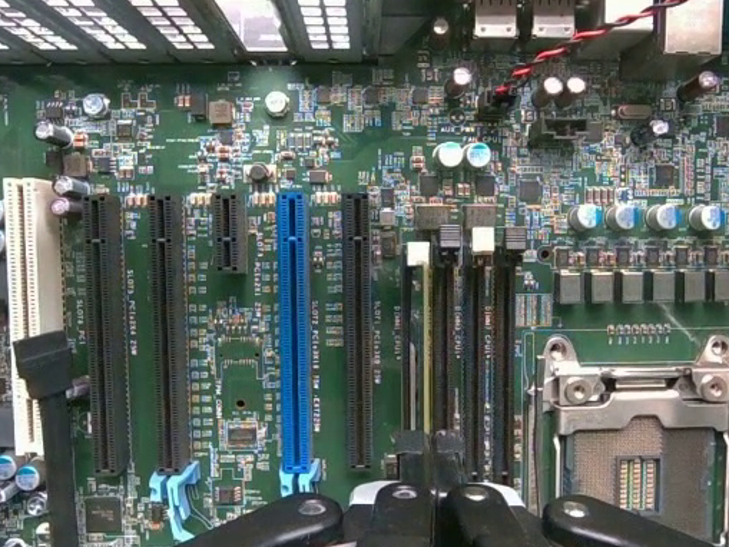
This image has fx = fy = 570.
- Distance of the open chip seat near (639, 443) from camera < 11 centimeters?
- No.
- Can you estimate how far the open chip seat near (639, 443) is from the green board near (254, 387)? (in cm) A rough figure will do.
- 13 centimeters.
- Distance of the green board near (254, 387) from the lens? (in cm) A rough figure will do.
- 19 centimeters.
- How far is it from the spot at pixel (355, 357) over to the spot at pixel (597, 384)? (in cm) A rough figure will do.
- 8 centimeters.
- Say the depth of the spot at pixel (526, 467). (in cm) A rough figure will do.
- 19 centimeters.
